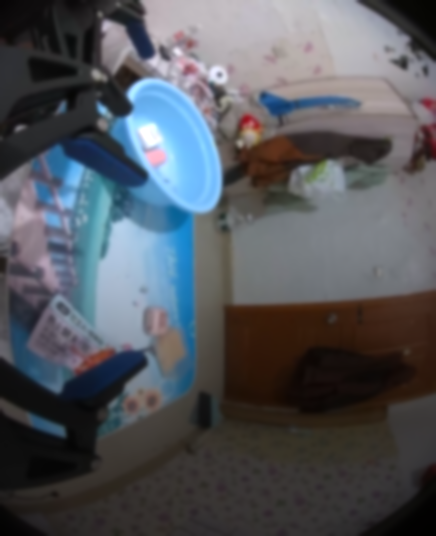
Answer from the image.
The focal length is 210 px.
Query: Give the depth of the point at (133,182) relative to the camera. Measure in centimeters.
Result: The image puts the point at (133,182) at a depth of 10.2 centimetres.
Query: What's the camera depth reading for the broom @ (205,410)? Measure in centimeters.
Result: The scene depth at the broom @ (205,410) is 123.2 centimetres.
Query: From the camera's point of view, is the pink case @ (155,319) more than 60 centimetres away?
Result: Nope.
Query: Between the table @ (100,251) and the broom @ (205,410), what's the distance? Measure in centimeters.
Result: Going straight from the table @ (100,251) to the broom @ (205,410) covers 144.7 centimetres.
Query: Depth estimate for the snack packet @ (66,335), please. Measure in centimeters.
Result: In this image, the depth of the snack packet @ (66,335) is roughly 19.1 centimetres.
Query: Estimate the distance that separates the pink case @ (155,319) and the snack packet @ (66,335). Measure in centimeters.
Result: The real-world distance between the pink case @ (155,319) and the snack packet @ (66,335) is approximately 14.1 centimetres.
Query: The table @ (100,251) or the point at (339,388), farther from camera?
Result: When the table @ (100,251) and the point at (339,388) are compared by camera distance, the farther is the point at (339,388).
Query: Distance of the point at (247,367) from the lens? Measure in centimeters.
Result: As far as I can tell, the point at (247,367) is 157.1 centimetres from the camera.
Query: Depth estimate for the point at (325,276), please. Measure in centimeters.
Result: The point at (325,276) appears at a camera distance of 135.5 centimetres.
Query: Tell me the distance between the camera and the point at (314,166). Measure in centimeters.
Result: The camera's distance to the point at (314,166) comes out to 92.1 centimetres.
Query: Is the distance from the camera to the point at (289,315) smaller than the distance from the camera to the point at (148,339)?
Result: Nope.
